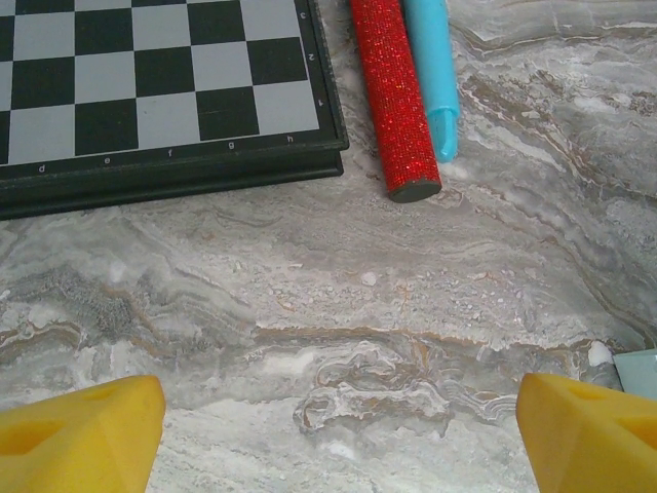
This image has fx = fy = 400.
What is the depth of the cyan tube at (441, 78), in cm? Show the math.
Actual size ≈ 2.9 cm
Opposite edges: (419, 81), (455, 77)
Apparent size = sqrt((455 - 419)^2 + (81 - 77)^2) = 36 px
Depth = focal length * actual size / apparent size = 400 * 2.9 / 36 = 32.2 cm
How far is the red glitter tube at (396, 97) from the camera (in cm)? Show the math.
Actual size ≈ 3.9 cm
Opposite edges: (370, 103), (420, 92)
Apparent size = sqrt((420 - 370)^2 + (103 - 92)^2) = 51 px
Depth = focal length * actual size / apparent size = 400 * 3.9 / 51 = 30.6 cm
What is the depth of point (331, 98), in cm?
28.6
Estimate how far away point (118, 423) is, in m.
0.076
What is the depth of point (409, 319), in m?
0.289
